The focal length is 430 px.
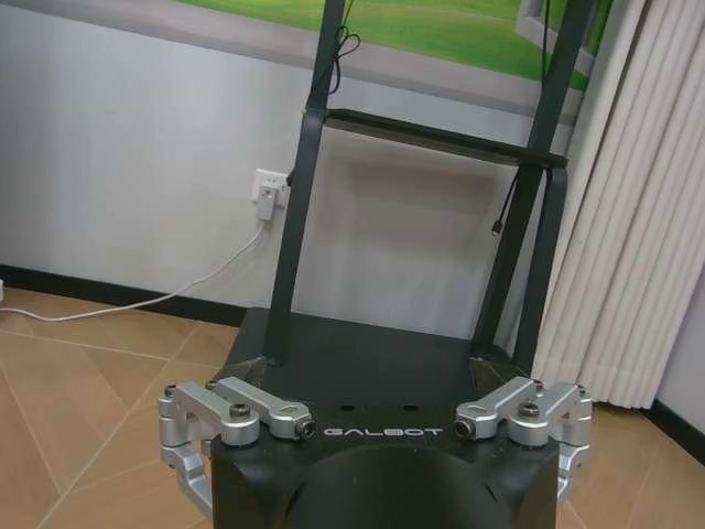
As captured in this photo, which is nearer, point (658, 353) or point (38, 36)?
point (38, 36)

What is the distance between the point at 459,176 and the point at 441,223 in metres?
0.126

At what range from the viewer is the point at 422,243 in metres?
1.143

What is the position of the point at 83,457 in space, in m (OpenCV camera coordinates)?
(-0.400, 0.288, 0.642)

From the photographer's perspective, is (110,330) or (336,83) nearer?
(336,83)

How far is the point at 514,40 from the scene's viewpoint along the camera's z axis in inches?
40.25

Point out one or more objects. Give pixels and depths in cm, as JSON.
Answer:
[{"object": "socket", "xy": [267, 187], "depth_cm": 107.2}]

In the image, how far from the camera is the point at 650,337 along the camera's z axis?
105.9 cm

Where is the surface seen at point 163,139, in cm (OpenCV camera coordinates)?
(-45.6, -31.4, 105.6)

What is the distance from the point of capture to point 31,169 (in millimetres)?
1064

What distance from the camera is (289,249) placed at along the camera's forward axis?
2.720ft

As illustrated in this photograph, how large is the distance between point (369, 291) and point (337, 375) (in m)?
0.356

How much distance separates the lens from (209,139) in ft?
3.475

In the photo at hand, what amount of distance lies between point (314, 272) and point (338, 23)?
587 millimetres

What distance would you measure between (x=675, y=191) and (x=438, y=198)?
53.2 centimetres

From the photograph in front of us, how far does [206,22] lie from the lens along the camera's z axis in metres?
0.992

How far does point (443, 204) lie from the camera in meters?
1.118
